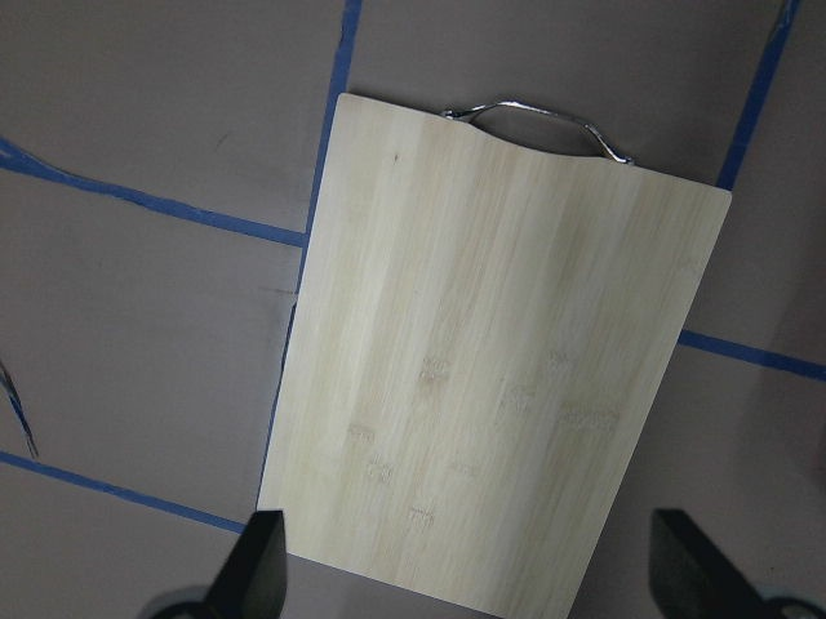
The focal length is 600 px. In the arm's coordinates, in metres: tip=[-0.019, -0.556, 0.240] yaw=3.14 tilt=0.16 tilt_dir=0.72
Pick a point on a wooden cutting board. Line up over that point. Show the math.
Wooden cutting board: pixel (497, 289)
Where the gripper would land: (481, 321)
Error right in the picture ≈ 0.010 m
Error up in the picture ≈ 0.021 m
Picture right, in the arm's axes = (cos(yaw), sin(yaw)) = (cos(3.14), sin(3.14)) = (-1.000, 0.002)
Picture up, in the arm's axes = (-sin(yaw), cos(yaw)) = (-0.002, -1.000)
Move = error right · picture right + error up · picture up = 0.010 · (-1.000, 0.002) + 0.021 · (-0.002, -1.000) = (-0.010, -0.021) m
New position = tip + move = (-0.019, -0.556) + (-0.010, -0.021) = (-0.029, -0.577) m
Length of the move = √((-0.010)² + (-0.021)²) = 0.023 m
Lined up before moving (within 0.02 m)? 0.023 ≥ 0.02, so no
